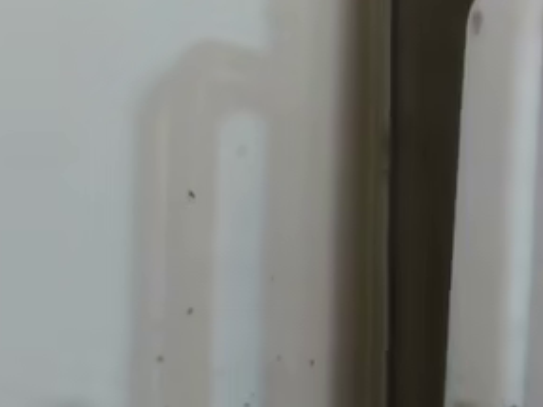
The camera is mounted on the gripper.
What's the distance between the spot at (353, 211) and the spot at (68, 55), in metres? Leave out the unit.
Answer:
0.067
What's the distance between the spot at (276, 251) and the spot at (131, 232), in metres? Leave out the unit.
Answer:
0.032
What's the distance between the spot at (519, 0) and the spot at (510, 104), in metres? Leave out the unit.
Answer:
0.015
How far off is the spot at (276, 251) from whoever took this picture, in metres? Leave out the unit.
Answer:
0.205
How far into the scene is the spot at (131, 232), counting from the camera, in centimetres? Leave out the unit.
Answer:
18.4
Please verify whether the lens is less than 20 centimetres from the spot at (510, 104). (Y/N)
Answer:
Y
